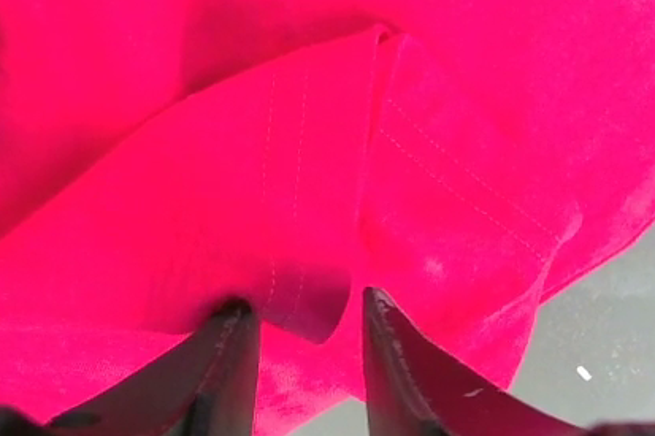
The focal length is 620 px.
Operator: Sideways move to line up with the cloth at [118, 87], please. (in inches) Use a full sentence.
Robot: Seen from the wrist camera, the cloth is offset from the fingertips by 2 inches left.
Operator: How far is the cloth from me, looking through this camera? (in inches) Use a full sentence.
Robot: In camera coordinates, the cloth has a depth of 6 inches.
